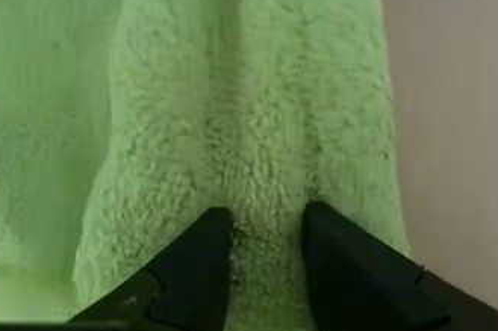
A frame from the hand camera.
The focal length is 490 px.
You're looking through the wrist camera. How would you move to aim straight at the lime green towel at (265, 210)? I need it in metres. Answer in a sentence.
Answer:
In the wrist camera view, aligning the jaws with the lime green towel at (265, 210) takes a move of 0.002 metres to the left and 0.007 metres up.
